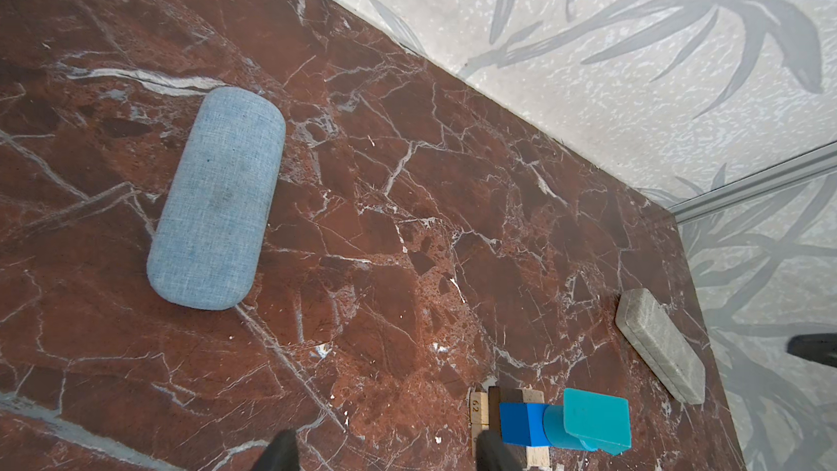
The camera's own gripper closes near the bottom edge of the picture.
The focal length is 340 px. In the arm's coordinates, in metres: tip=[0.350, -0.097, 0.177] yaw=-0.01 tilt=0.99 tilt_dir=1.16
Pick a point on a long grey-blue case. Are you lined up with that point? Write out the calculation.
Long grey-blue case: pixel (218, 198)
Going straight down, the gripper lands at: (261, 434)
Error right in the picture ~ -0.053 m
Error up in the picture ~ 0.130 m
Picture right, in the arm's axes = (cos(yaw), sin(yaw)) = (cos(-0.01), sin(-0.01)) = (1.000, -0.010)
Picture up, in the arm's axes = (-sin(yaw), cos(yaw)) = (0.010, 1.000)
Move = error right * picture right + error up * picture up = -0.053 * (1.000, -0.010) + 0.130 * (0.010, 1.000) = (-0.052, 0.131) m
Goal = tip + move = (0.350, -0.097) + (-0.052, 0.131) = (0.298, 0.034) m
Distance to move = sqrt((-0.052)**2 + 0.131**2) = 0.141 m
Lined up (within 0.02 m)? 0.141 >= 0.02, so no
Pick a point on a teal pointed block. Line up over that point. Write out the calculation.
Teal pointed block: pixel (597, 421)
Going straight down, the gripper lands at: (261, 434)
Error right in the picture ~ 0.206 m
Error up in the picture ~ 0.005 m
Picture right, in the arm's axes = (cos(yaw), sin(yaw)) = (cos(-0.01), sin(-0.01)) = (1.000, -0.010)
Picture up, in the arm's axes = (-sin(yaw), cos(yaw)) = (0.010, 1.000)
Move = error right * picture right + error up * picture up = 0.206 * (1.000, -0.010) + 0.005 * (0.010, 1.000) = (0.206, 0.003) m
Goal = tip + move = (0.350, -0.097) + (0.206, 0.003) = (0.556, -0.094) m
Distance to move = sqrt(0.206**2 + 0.003**2) = 0.206 m
Lined up to begin with (within 0.02 m)? 0.206 >= 0.02, so no
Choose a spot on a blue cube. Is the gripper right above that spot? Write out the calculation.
Blue cube: pixel (521, 423)
Going straight down, the gripper lands at: (261, 434)
Error right in the picture ~ 0.190 m
Error up in the picture ~ 0.003 m
Picture right, in the arm's axes = (cos(yaw), sin(yaw)) = (cos(-0.01), sin(-0.01)) = (1.000, -0.010)
Picture up, in the arm's axes = (-sin(yaw), cos(yaw)) = (0.010, 1.000)
Move = error right * picture right + error up * picture up = 0.190 * (1.000, -0.010) + 0.003 * (0.010, 1.000) = (0.190, 0.001) m
Goal = tip + move = (0.350, -0.097) + (0.190, 0.001) = (0.540, -0.096) m
Distance to move = sqrt(0.190**2 + 0.001**2) = 0.190 m
Lined up (within 0.02 m)? 0.190 >= 0.02, so no
